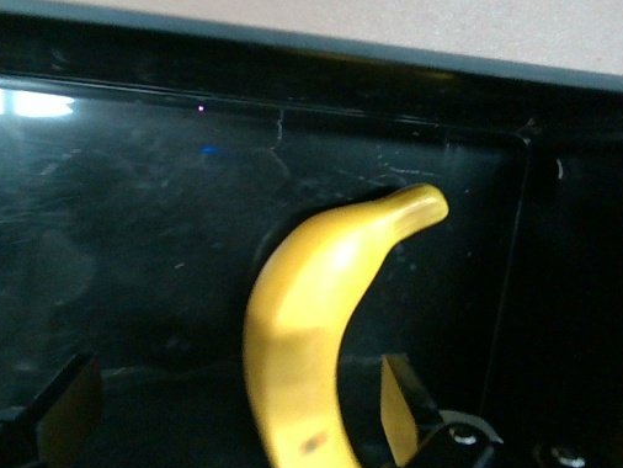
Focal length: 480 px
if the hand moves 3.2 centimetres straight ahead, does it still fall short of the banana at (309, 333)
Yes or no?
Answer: No.
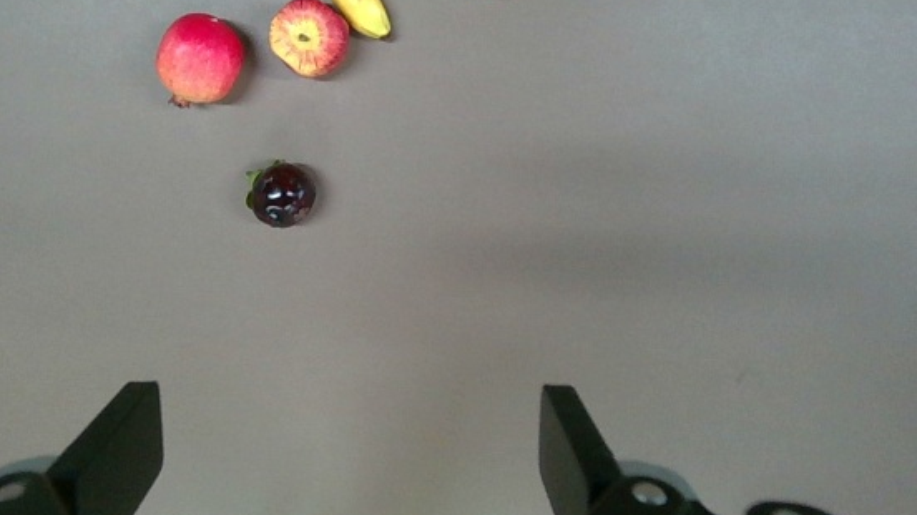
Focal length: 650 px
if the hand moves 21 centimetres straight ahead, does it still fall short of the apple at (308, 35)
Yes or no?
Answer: Yes.
